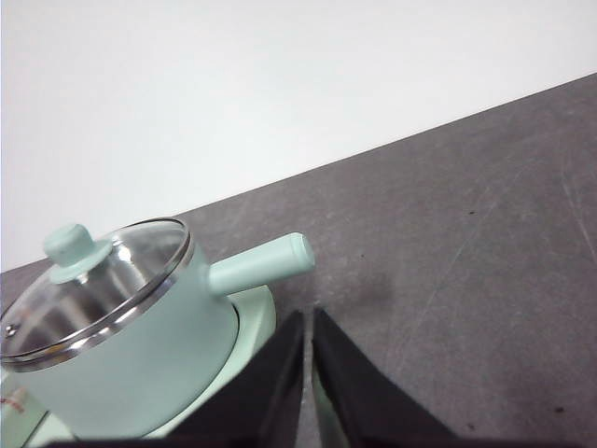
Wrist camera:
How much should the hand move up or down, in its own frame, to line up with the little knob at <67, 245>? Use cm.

down 4.9

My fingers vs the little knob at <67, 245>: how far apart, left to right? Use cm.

left 16.6

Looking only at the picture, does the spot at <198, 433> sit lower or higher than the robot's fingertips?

lower

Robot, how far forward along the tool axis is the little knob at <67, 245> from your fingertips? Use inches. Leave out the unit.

6.5

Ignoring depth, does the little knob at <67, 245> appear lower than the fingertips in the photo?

no

